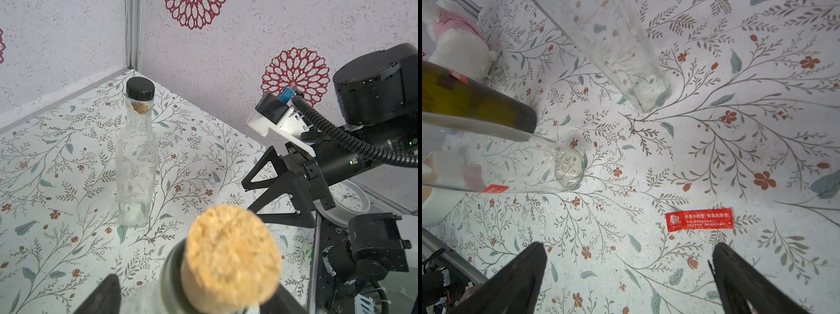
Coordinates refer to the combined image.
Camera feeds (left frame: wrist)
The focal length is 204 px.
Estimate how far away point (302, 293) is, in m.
0.388
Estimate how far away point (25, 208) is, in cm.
36.3
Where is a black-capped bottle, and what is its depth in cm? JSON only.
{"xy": [136, 158], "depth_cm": 25.5}
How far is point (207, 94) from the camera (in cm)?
69.7
